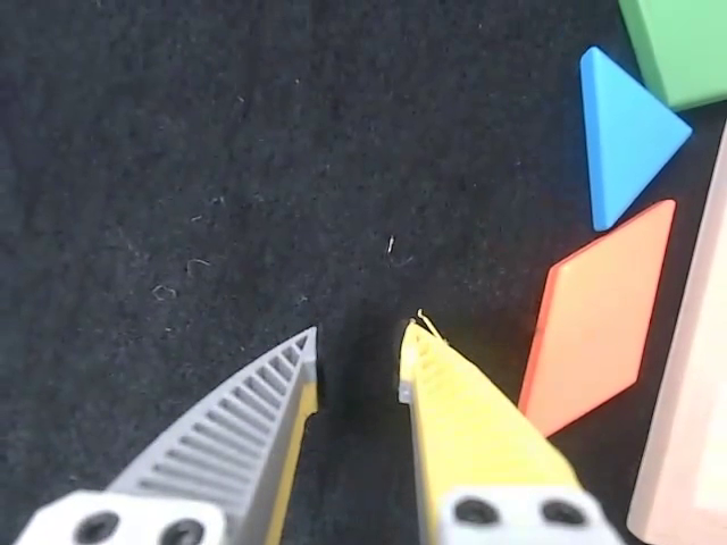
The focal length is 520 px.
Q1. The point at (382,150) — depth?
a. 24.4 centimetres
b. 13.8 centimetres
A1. b

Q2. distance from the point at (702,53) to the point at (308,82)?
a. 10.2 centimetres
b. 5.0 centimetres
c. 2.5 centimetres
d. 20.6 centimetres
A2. a

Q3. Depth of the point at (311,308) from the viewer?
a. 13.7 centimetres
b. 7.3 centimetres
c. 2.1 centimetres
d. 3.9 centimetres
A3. a

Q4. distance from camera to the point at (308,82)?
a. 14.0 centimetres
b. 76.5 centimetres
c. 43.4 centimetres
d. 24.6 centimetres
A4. a

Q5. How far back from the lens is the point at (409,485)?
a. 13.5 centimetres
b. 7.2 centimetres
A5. a

